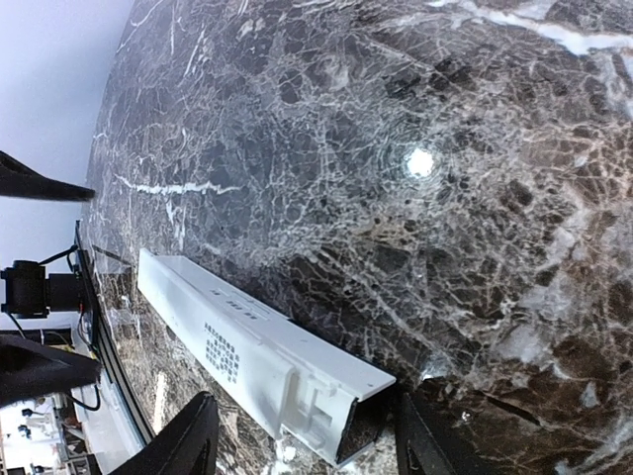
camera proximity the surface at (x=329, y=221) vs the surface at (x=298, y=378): surface at (x=298, y=378)
